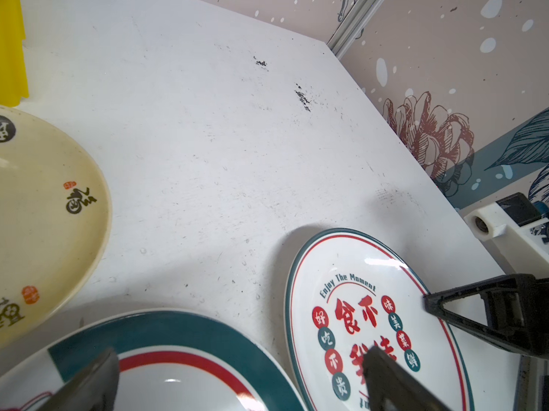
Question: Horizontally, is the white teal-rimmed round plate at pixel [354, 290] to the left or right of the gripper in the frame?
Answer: Right.

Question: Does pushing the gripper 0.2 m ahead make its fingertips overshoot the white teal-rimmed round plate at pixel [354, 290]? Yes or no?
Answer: Yes.

